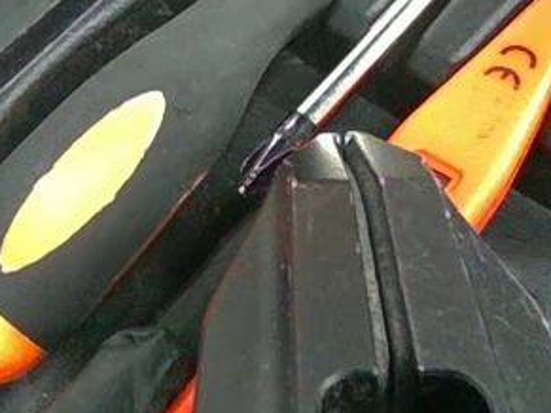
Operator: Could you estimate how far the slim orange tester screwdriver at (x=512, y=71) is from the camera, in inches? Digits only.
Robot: 4.2
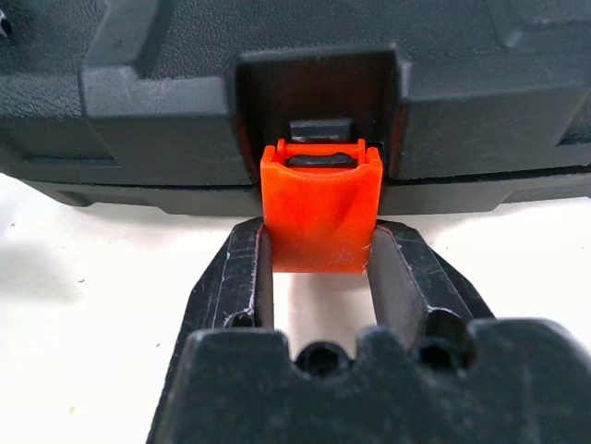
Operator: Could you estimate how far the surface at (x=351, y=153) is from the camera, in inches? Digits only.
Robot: 3.5
